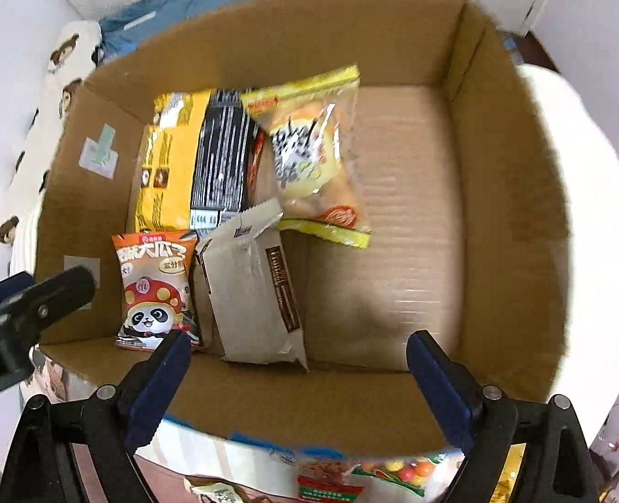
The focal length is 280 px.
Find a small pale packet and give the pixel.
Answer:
(217, 497)

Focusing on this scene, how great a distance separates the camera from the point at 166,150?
0.646 feet

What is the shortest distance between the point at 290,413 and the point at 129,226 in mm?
240

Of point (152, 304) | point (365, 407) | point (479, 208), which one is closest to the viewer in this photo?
point (365, 407)

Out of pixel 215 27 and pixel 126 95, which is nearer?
pixel 215 27

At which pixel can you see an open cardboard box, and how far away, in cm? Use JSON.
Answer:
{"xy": [501, 163], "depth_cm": 12.6}

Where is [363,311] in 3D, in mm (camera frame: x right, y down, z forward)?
(38, 42, 192)

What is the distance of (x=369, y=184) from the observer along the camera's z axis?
0.654ft

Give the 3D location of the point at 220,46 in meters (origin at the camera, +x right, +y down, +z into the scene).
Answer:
(-0.064, -0.153, 0.162)

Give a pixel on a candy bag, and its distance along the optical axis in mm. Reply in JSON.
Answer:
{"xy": [400, 474], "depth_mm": 166}

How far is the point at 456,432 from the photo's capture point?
0.208ft

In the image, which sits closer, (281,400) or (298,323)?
(281,400)

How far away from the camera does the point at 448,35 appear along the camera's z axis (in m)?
0.14

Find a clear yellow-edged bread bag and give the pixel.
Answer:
(313, 159)

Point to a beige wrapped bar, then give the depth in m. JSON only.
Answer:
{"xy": [254, 291], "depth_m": 0.172}

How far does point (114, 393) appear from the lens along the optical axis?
62 mm

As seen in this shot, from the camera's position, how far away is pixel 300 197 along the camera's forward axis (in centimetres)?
17.7

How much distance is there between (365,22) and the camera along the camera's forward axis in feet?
0.46

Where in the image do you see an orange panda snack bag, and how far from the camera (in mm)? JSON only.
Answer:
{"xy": [155, 289], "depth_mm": 191}

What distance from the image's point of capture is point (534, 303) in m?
0.10

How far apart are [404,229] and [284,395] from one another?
134mm

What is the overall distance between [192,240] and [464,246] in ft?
0.66

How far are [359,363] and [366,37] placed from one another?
0.760ft
